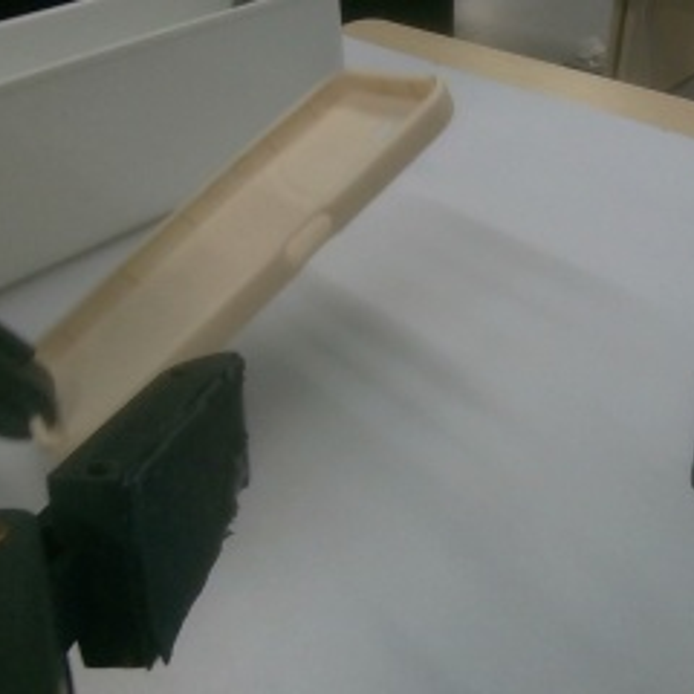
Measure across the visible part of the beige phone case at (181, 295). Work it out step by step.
True size ~ 18.2 cm
Edges: (35, 437), (408, 78)
Apparent size = sqrt((408 - 35)**2 + (437 - 78)**2) = 518 px
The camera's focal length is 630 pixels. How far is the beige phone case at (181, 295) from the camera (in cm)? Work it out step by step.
Distance from the camera = focal length * true size / apparent size = 630 * 18.2 / 518 = 22.1 cm
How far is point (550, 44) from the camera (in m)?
2.228
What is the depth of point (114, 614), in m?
0.066
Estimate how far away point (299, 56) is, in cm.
36.0
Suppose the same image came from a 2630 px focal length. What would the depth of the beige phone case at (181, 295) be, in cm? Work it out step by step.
Distance from the camera = focal length * true size / apparent size = 2630 * 18.2 / 518 = 92.4 cm
